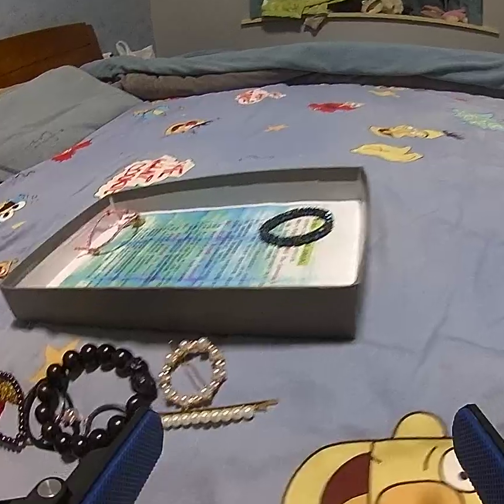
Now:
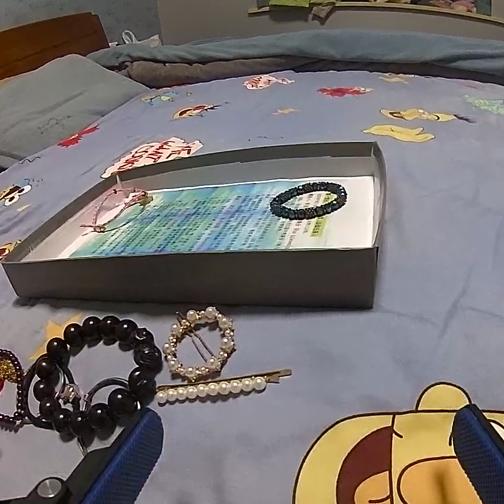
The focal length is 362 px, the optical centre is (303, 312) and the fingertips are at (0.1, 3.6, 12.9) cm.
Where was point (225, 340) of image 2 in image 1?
[216, 371]
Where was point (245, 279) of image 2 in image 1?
[234, 310]
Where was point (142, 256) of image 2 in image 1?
[137, 286]
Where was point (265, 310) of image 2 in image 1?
[254, 341]
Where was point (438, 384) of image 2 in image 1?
[415, 412]
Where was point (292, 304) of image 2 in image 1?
[279, 334]
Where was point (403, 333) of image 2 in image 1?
[383, 363]
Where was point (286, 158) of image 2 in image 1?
[276, 182]
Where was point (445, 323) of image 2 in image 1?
[424, 353]
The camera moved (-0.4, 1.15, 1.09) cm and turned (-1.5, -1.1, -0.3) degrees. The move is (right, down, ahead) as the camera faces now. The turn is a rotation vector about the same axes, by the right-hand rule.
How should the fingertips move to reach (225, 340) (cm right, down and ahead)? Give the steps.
In image 1: (216, 371)
Lens distortion: small
Corrected for the turn = (216, 371) rotated by (1.5, 1.1, 0.3) degrees = (223, 361)
Shift in y = 361 - 340 = 21 px
Pixels from centre = 361 - 312 = 49 px
Depth = (focal length * move down - pixels from centre * move ahead) / shift = (362 * 1.15 - 49 * 1.09) / 21 = (416.3 - 53.41) / 21 = 362.89 / 21 = 17.3 cm
Right of the camera = (x - centre x) * depth / focal length = (225 - 303) * 17.3 / 362 = -3.7 cm
Down from the camera = (y - centre y) * depth / focal length = (340 - 312) * 17.3 / 362 = 1.3 cm
From the fingertips = (right, down, depth) - fingertips = (-3.7, 1.3, 17.3) - (0.1, 3.6, 12.9) = (-3.8, -2.3, 4.4) cm
Would closing now pinch that exact spot? no
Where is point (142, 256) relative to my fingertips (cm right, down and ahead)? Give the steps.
In image 1: (137, 286)
Lens distortion: too large to triangulate
Depth: about 18.3 cm
Right of the camera: about -8.8 cm
Down from the camera: about -3.1 cm
From the fingertips = (right, down, depth) - fingertips = (-8.8, -3.1, 18.3) - (0.1, 3.6, 12.9) = (-8.9, -6.7, 5.4) cm
Would closing now pinch that exact spot? no
